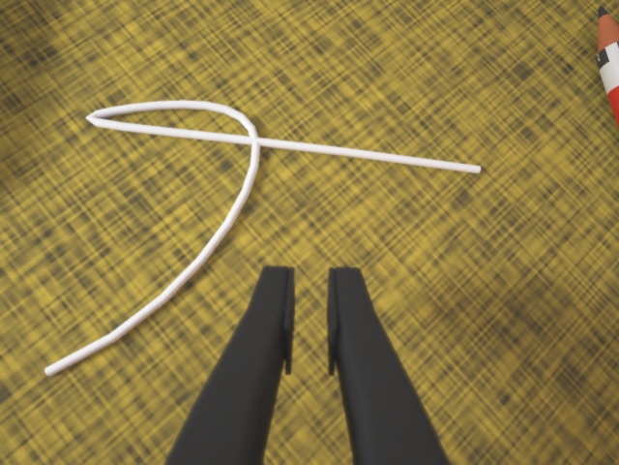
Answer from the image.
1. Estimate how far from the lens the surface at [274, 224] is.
6.1 inches
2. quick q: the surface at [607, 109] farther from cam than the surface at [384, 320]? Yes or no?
yes
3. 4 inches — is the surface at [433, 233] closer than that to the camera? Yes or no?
no
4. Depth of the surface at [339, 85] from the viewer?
6.8 inches
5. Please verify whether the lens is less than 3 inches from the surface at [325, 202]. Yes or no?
no
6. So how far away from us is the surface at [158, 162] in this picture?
6.2 inches
